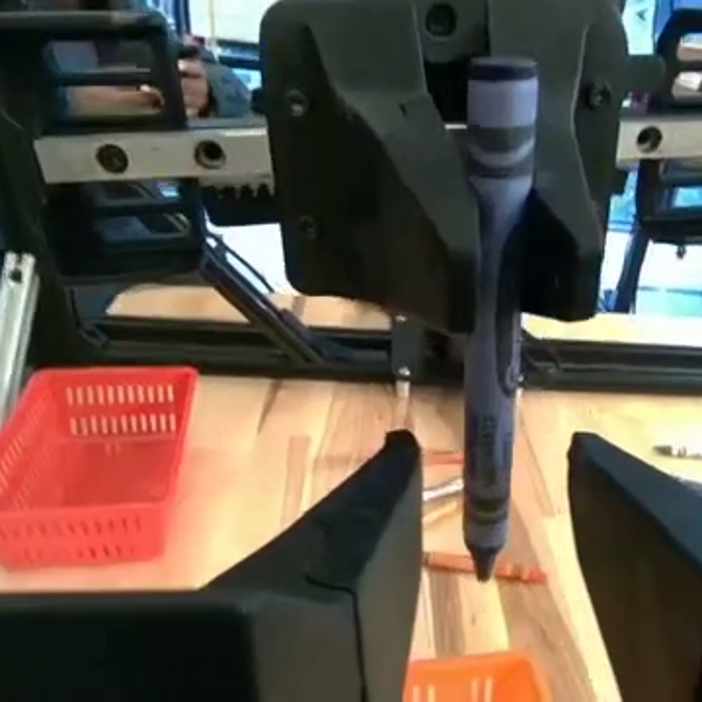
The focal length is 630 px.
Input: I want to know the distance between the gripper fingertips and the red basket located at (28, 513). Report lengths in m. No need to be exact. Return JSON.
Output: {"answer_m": 0.35}
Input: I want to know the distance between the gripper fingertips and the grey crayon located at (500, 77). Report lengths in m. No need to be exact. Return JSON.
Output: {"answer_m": 0.06}
